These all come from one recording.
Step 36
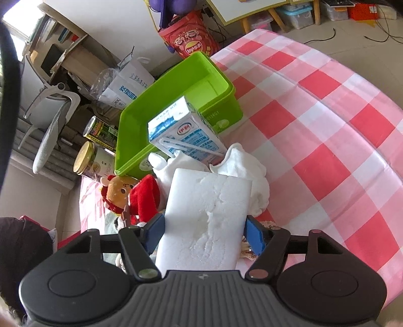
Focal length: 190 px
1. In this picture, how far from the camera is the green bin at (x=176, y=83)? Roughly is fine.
The green bin at (x=176, y=83) appears at a camera distance of 403 millimeters.
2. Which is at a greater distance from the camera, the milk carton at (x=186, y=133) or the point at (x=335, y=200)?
Between the milk carton at (x=186, y=133) and the point at (x=335, y=200), the one lying at greater depth is the milk carton at (x=186, y=133).
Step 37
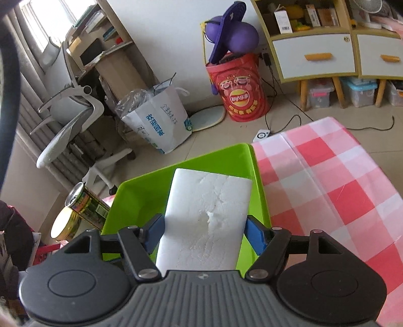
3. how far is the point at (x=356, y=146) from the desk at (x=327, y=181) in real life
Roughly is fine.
As the crow flies, the desk at (x=327, y=181) to the point at (x=356, y=146) is 97 millimeters.
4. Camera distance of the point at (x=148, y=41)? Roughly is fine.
The distance from the camera to the point at (x=148, y=41) is 947 millimeters.
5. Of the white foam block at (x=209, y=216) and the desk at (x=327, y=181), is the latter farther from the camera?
yes
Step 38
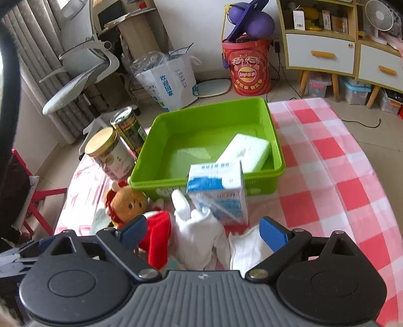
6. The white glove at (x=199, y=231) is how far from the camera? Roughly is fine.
As far as I can tell, the white glove at (x=199, y=231) is 218 millimeters from the camera.
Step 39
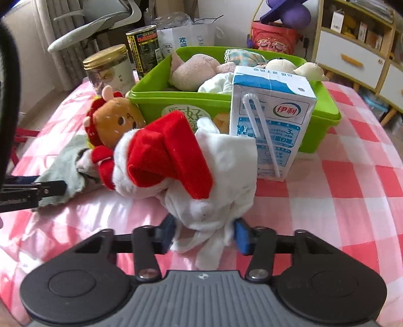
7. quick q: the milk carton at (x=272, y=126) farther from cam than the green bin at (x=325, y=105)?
no
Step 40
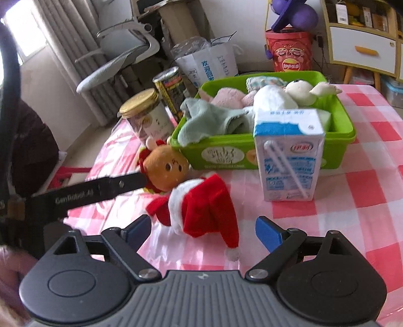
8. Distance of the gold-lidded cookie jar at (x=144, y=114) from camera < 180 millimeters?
no
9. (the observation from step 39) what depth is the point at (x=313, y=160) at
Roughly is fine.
Seen from the camera, the point at (x=313, y=160) lies at a depth of 204 millimeters.
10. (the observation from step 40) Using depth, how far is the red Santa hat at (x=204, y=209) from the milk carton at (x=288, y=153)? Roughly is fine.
The red Santa hat at (x=204, y=209) and the milk carton at (x=288, y=153) sit about 91 millimeters from each other.
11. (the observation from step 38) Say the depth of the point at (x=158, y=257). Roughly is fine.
The scene depth at the point at (x=158, y=257) is 196 millimeters.
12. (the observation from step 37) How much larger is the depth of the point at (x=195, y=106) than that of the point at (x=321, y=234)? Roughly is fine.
Taking the point at (x=321, y=234) as the reference, the point at (x=195, y=106) is farther away by 1186 millimeters.
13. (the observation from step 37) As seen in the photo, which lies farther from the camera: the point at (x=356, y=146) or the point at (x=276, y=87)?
Of the point at (x=356, y=146) and the point at (x=276, y=87), the one farther from the camera is the point at (x=276, y=87).
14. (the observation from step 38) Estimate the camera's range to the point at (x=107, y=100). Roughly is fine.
The z-distance from the camera to the point at (x=107, y=100) is 1500 millimeters.
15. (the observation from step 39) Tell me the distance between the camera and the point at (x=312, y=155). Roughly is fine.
From where the picture was taken, the point at (x=312, y=155) is about 208 millimeters away.
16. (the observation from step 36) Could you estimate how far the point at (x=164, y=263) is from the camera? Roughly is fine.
Seen from the camera, the point at (x=164, y=263) lies at a depth of 123 millimeters.
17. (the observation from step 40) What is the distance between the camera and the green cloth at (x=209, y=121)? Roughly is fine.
The camera is separated from the green cloth at (x=209, y=121) by 246 millimeters.
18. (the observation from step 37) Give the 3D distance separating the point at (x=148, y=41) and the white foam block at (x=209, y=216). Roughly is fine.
From the point at (x=148, y=41) to the white foam block at (x=209, y=216) it is 1262 millimeters.
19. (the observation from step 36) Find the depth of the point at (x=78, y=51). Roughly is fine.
Relative to the camera, the point at (x=78, y=51) sits at a depth of 917 millimeters.
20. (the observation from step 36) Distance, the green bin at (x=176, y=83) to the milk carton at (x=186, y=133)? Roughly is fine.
The actual distance between the green bin at (x=176, y=83) and the milk carton at (x=186, y=133) is close to 246 millimeters.
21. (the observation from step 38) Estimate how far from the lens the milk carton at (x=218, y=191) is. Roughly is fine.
The camera sees the milk carton at (x=218, y=191) at a depth of 207 millimeters.
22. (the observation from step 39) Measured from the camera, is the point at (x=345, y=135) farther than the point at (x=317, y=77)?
yes
